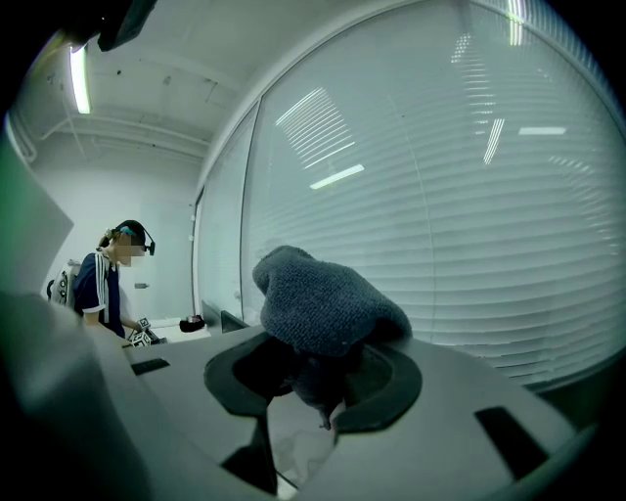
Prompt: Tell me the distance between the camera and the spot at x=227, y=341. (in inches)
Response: approx. 2.5 inches

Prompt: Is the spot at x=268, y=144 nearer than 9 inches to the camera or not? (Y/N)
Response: N

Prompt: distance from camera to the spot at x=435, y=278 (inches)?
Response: approx. 7.5 inches

